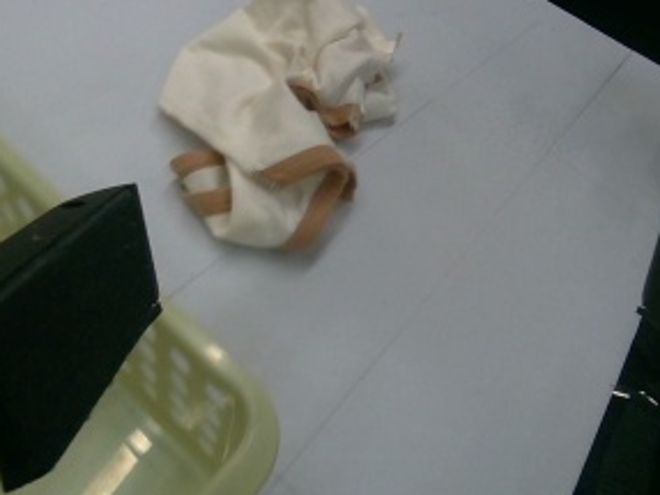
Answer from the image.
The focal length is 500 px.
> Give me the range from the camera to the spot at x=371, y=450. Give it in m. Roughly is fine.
It's about 0.21 m away.
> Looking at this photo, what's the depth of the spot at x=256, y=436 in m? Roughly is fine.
It's about 0.13 m away.
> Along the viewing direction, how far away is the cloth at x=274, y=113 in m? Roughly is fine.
Around 0.26 m.
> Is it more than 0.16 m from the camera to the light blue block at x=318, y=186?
I can't see the light blue block here.
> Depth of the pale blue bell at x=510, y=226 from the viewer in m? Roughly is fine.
This image doesn't seem to have a pale blue bell in it.
